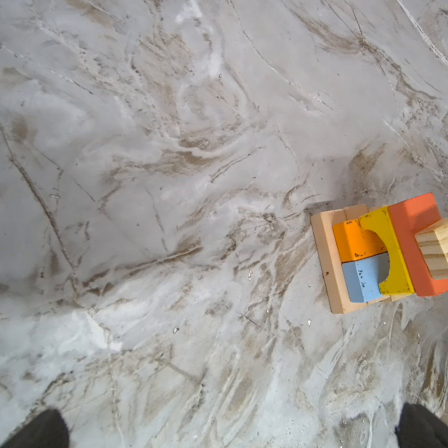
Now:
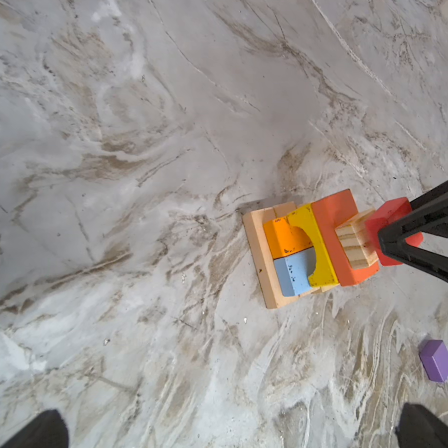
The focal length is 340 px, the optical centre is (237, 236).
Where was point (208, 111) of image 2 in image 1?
[280, 109]
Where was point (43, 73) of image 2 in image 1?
[131, 73]
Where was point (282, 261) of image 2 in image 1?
[351, 265]
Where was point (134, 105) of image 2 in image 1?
[210, 103]
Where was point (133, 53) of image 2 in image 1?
[212, 53]
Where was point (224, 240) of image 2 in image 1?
[291, 240]
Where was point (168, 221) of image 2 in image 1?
[237, 218]
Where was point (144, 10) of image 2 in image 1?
[223, 11]
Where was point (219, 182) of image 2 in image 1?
[289, 181]
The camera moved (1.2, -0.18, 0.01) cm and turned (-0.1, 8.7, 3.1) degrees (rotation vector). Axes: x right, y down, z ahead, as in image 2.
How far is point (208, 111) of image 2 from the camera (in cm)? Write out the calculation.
In image 1: (280, 109)
Lens distortion: small, but non-square pixels can throw off triangulation
Depth by eye ~ 28.8 cm
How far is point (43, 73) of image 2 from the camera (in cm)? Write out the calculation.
In image 1: (131, 73)
Lens distortion: small, but non-square pixels can throw off triangulation
Depth by eye ~ 22.6 cm
